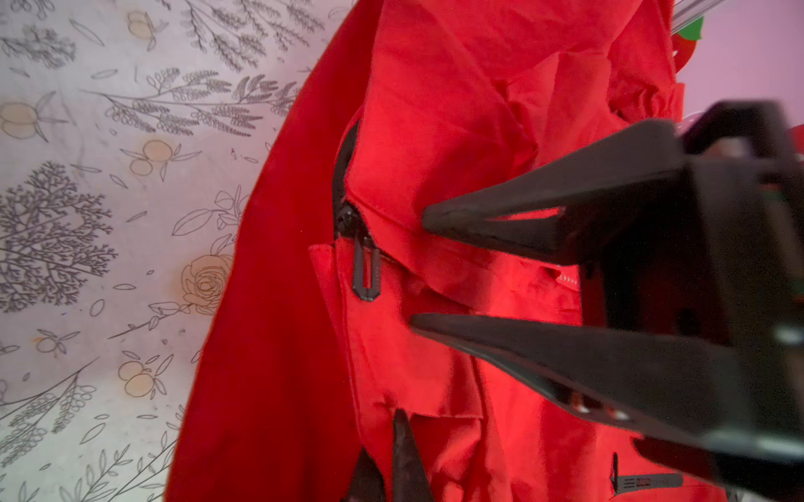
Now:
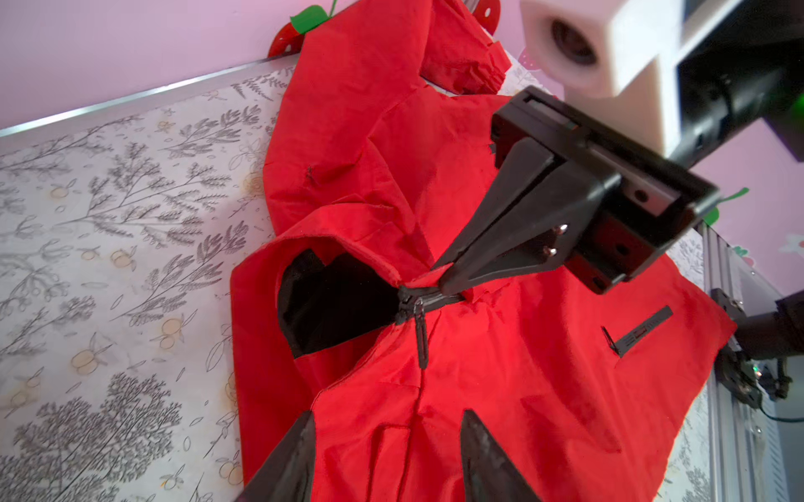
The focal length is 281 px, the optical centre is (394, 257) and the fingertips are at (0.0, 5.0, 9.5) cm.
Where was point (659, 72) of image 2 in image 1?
out of view
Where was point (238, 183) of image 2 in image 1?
[329, 38]
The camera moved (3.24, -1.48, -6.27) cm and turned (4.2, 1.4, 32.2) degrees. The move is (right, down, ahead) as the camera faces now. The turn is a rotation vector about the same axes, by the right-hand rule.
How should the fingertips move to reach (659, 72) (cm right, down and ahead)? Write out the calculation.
In image 1: out of view, so can't triangulate
Depth by eye ≈ 8.8 cm
Right of the camera ≈ 8.2 cm
Down from the camera ≈ -5.4 cm
From the fingertips = (right, down, depth) − fingertips = (8.2, -5.4, 8.8) − (0.0, 5.0, 9.5) = (8.2, -10.4, -0.7) cm
Is that point where the fingertips would close? no
